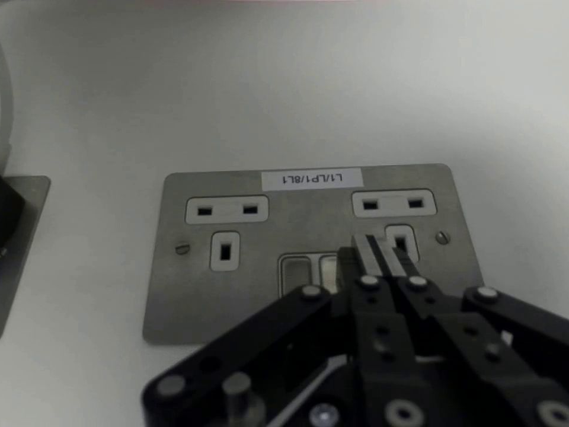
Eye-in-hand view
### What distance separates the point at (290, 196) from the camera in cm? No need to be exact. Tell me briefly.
Roughly 20 cm.

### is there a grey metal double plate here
Yes

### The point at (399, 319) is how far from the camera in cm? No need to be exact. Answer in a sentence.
It's about 10 cm away.

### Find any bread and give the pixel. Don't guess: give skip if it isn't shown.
skip

